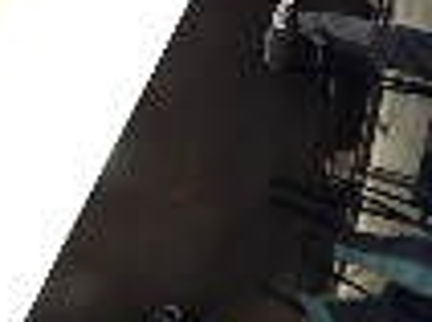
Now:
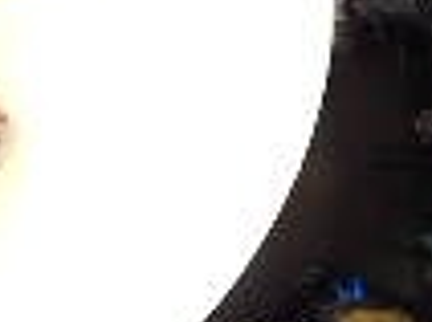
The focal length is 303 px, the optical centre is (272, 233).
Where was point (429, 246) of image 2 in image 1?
[311, 314]
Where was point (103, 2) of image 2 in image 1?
out of view
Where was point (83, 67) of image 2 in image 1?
out of view
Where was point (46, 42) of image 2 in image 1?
out of view
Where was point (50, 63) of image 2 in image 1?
out of view
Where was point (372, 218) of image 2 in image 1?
[254, 257]
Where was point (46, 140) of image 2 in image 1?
out of view
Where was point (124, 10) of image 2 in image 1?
out of view
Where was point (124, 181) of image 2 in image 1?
out of view
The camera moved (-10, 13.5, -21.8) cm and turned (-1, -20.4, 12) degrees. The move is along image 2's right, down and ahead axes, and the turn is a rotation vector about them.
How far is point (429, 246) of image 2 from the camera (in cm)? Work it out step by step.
Same point in image 1: (311, 314)
Lens distortion: too large to triangulate
Estimated depth ≈ 117.9 cm
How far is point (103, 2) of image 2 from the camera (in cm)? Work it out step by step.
Same point in image 1: out of view, so can't triangulate
Estimated depth ≈ 21.9 cm
